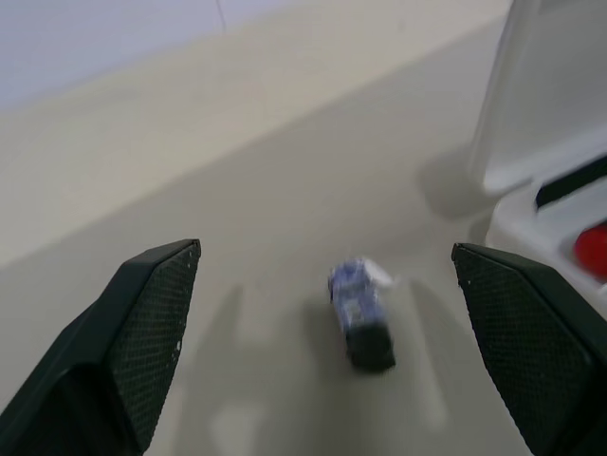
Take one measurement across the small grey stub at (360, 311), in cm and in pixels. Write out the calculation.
Real size ≈ 3.8 cm
Endpoints: (360, 258), (362, 369)
Size in pixels = √((362 - 360)² + (369 - 258)²) = 111 px
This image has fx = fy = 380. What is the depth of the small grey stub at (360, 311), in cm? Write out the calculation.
Depth = focal length · real size / size in pixels = 380 · 3.8 / 111 = 13.0 cm
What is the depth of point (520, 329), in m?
0.071
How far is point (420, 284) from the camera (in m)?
0.141
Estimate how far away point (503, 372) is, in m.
0.077
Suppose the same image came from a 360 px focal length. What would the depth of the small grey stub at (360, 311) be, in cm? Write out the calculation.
Depth = focal length · real size / size in pixels = 360 · 3.8 / 111 = 12.3 cm
